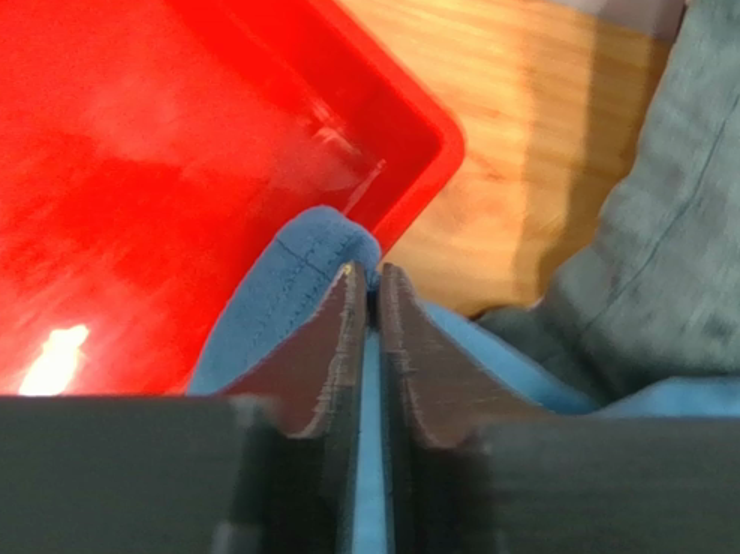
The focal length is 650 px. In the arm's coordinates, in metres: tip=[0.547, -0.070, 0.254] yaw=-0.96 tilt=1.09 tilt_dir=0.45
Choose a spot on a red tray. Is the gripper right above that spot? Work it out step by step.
Red tray: at (59, 89)
Spot straight below the gripper: (252, 305)
Gap right in the image: about -0.114 m
Gap up in the image: about 0.115 m
Image right, in the arm's axes = (cos(yaw), sin(yaw)) = (cos(-0.96), sin(-0.96)) = (0.574, -0.819)
Image up, in the arm's axes = (-sin(yaw), cos(yaw)) = (0.819, 0.574)
Move = gap right * image right + gap up * image up = -0.114 * (0.574, -0.819) + 0.115 * (0.819, 0.574) = (0.029, 0.159) m
New position = tip + move = (0.547, -0.070) + (0.029, 0.159) = (0.576, 0.089) m
Length of the move = sqrt(0.029^2 + 0.159^2) = 0.162 m
Lined up (within 0.02 m)? 0.162 >= 0.02, so no
